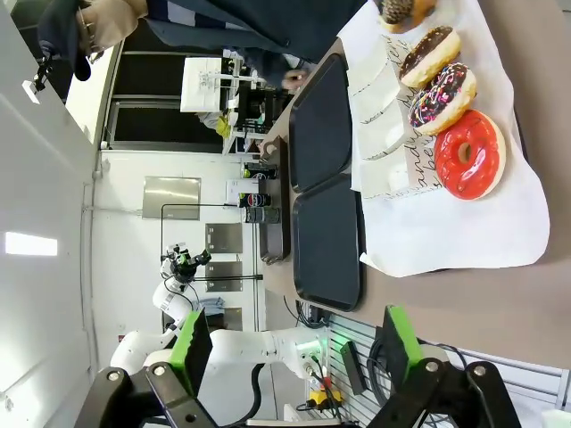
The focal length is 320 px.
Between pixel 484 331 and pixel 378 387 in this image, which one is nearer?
pixel 484 331

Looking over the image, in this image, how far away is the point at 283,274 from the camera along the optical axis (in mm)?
1008

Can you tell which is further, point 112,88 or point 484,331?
point 112,88

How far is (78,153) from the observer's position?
2.879 m

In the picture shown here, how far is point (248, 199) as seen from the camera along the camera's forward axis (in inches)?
43.03

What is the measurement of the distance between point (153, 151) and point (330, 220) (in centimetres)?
339.8

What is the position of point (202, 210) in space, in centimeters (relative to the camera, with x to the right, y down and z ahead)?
(-96.1, -10.8, 360.8)

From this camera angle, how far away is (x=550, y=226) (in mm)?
231

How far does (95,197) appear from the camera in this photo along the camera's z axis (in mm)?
3308

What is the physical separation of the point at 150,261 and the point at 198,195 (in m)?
0.944

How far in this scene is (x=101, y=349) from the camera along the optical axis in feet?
10.558

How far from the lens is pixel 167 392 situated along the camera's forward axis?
8.1 cm

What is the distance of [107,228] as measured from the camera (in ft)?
10.939

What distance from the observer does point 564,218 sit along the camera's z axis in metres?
0.216

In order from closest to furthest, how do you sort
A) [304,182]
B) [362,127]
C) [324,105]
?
[362,127] < [324,105] < [304,182]

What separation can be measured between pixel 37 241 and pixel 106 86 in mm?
2037

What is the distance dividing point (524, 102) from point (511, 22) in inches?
3.83

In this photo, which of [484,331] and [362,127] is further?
[362,127]

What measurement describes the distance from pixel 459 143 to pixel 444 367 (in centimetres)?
27.9

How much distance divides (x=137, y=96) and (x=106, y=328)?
284.6 centimetres

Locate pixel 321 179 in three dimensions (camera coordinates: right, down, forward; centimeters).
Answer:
(8.1, -9.3, 72.8)

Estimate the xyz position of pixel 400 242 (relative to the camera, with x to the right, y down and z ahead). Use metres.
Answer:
(0.160, 0.032, 0.433)

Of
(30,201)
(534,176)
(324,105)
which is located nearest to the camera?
(534,176)
